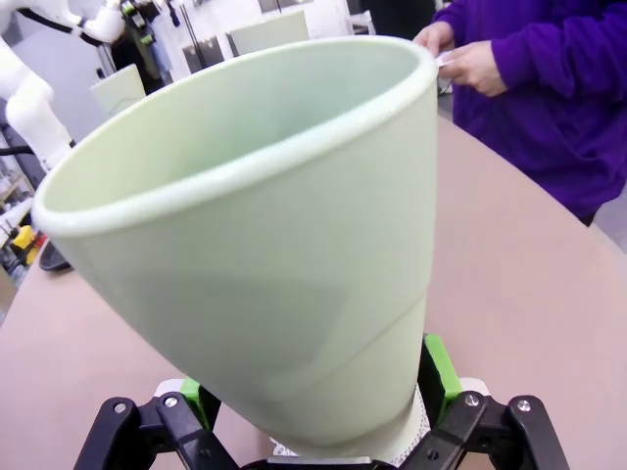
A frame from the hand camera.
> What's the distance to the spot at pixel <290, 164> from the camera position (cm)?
4.3 centimetres
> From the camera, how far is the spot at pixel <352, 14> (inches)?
143.8 inches
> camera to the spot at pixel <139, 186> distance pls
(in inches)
3.4 inches
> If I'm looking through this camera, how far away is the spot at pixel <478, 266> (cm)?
21.4 centimetres
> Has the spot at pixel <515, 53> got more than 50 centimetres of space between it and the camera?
no
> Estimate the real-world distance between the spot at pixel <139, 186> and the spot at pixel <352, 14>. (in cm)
453.2 centimetres
